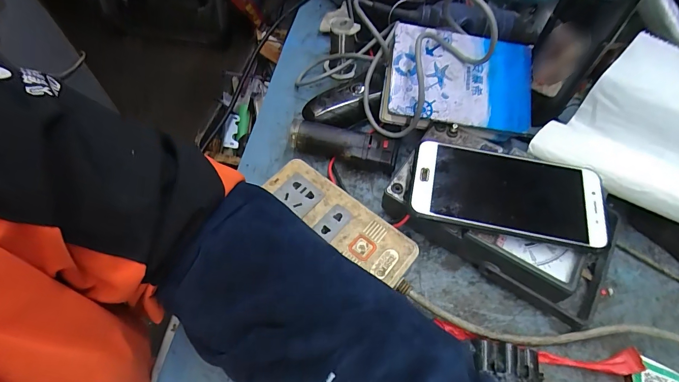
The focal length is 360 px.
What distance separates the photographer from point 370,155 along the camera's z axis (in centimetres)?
35.9

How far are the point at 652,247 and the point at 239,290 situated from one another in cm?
37.0

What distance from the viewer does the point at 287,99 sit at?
17.13 inches

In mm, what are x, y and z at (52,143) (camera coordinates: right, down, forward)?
(-131, -22, 163)

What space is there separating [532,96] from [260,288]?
1.088 feet

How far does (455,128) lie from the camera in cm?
34.8

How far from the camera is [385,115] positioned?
1.223 ft

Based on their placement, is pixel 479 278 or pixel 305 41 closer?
pixel 479 278

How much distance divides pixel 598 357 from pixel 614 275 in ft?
0.250

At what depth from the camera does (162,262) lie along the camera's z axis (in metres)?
0.208

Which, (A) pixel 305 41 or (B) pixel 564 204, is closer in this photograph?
(B) pixel 564 204

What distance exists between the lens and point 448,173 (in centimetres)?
30.7

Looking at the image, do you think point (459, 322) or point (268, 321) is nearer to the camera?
point (268, 321)

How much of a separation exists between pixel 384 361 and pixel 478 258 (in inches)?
6.32

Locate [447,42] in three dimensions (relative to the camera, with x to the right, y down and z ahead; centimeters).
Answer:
(10.7, -14.8, 35.6)

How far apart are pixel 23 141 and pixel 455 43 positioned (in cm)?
35.0

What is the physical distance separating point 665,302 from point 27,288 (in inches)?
17.72

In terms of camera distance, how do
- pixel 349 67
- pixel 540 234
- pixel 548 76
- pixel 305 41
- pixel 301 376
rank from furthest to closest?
pixel 305 41, pixel 349 67, pixel 548 76, pixel 540 234, pixel 301 376

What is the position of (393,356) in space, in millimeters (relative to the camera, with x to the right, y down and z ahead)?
(27, 83, 179)

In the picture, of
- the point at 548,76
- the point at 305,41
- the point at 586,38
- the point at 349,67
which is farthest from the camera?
the point at 305,41

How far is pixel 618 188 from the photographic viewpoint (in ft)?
1.003

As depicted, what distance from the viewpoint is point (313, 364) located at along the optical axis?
18.2 centimetres

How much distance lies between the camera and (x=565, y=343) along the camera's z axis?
11.28 inches
